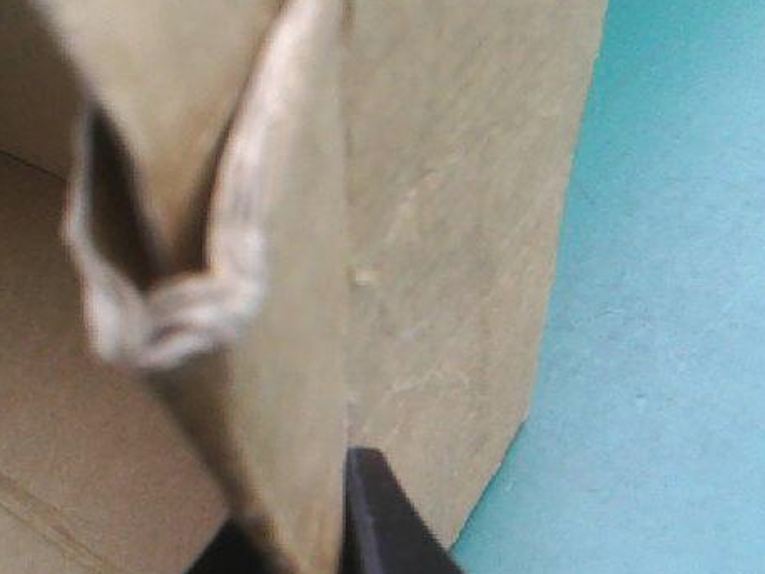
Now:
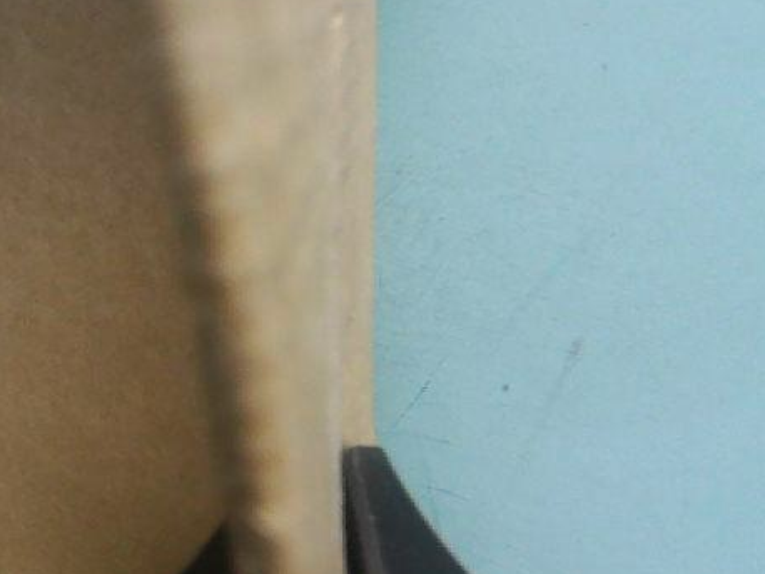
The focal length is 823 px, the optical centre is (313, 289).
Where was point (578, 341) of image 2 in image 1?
out of view
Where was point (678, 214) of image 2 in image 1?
out of view
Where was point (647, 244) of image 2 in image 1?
out of view
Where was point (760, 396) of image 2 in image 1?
out of view
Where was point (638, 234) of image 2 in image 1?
out of view
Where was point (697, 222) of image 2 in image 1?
out of view
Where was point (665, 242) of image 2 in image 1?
out of view
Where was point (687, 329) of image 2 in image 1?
out of view
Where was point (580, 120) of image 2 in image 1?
out of view
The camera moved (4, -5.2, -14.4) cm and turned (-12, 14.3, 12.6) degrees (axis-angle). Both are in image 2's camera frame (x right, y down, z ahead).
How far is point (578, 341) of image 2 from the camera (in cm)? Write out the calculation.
In image 1: out of view, so can't triangulate
Estimated depth ≈ 38.3 cm
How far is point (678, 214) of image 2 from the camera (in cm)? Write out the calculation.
In image 1: out of view, so can't triangulate
Estimated depth ≈ 39.7 cm
